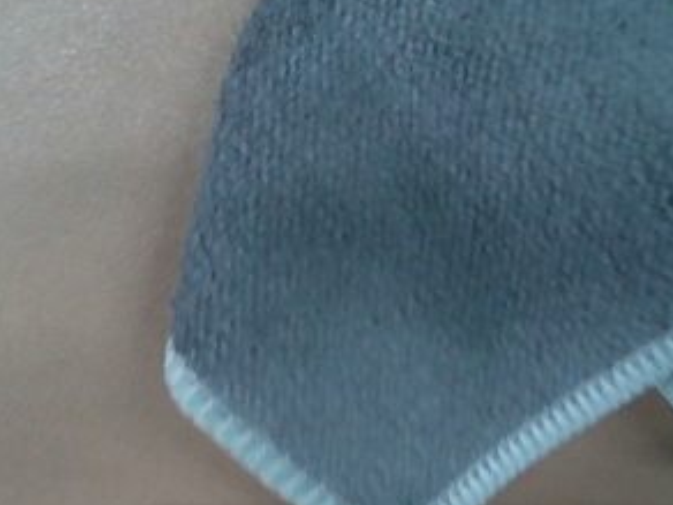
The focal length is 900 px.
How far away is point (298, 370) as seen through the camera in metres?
0.154

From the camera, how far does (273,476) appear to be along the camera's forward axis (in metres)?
0.152

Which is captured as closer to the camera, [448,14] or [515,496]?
[448,14]

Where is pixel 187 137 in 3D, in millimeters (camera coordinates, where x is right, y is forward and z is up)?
(-27, 160, 21)

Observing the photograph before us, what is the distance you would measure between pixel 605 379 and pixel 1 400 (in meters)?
0.110

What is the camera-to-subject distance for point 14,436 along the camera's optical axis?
0.556 feet

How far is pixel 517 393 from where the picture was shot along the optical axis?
0.484ft

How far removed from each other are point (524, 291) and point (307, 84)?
0.050 metres

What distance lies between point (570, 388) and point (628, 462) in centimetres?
3.3

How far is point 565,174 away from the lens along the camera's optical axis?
0.145m

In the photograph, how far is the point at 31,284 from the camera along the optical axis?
0.166 meters

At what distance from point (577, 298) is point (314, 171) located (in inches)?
1.91

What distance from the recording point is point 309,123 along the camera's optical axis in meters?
0.152

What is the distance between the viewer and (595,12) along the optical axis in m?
0.145

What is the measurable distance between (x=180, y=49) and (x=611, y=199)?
0.078m

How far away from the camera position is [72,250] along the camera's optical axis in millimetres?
164

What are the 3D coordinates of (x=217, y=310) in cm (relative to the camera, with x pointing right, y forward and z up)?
(-2.1, 15.5, -1.0)

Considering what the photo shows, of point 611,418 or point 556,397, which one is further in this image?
point 611,418

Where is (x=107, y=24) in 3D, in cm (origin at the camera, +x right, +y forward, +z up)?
(-4.1, 15.9, 4.0)
